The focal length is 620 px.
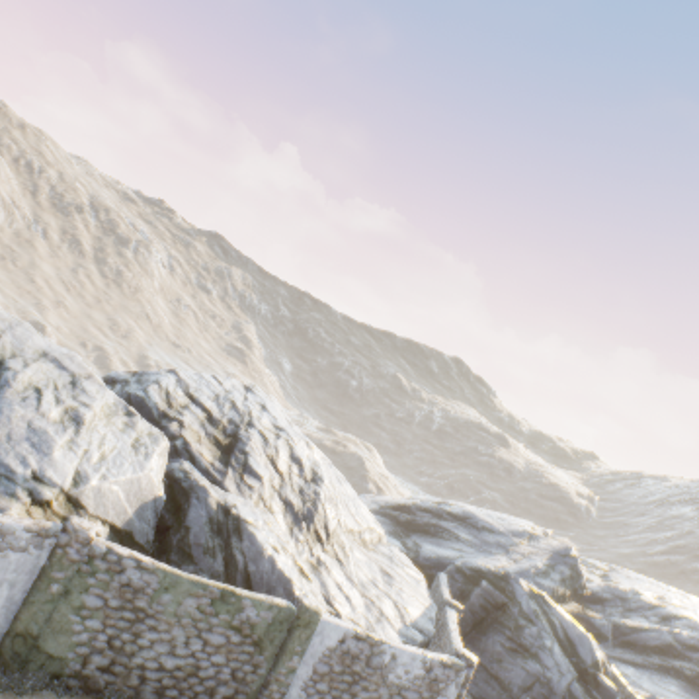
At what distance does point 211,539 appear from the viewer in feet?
62.5

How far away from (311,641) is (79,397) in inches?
370

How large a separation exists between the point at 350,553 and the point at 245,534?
8317 mm

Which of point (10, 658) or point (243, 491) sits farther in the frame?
point (243, 491)

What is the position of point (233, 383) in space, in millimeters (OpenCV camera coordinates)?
(-5704, 1460, 31201)

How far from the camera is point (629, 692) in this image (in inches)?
1130

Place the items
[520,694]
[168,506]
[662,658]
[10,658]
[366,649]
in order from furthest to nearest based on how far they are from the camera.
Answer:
[662,658], [520,694], [168,506], [366,649], [10,658]

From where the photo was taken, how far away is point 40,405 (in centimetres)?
1707

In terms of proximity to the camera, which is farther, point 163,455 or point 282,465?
point 282,465

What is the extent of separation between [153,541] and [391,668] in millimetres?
7616

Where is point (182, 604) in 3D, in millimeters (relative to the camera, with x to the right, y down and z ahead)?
(-3980, 5911, 15921)

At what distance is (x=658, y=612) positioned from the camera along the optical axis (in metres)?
37.5

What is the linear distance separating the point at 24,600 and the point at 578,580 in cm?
3152

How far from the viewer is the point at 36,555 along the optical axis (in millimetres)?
14296

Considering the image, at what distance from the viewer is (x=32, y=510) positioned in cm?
1508

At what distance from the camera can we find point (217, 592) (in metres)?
16.3

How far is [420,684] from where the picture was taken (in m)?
19.4

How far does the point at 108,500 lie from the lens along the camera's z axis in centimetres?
1706

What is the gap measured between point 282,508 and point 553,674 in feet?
43.0

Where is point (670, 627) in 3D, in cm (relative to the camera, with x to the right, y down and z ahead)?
(1749, 1477, 3657)

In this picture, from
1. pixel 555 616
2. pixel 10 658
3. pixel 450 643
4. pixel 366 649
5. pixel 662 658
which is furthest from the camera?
pixel 662 658

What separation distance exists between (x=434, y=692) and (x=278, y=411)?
53.0 ft

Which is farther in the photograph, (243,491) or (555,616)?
(555,616)
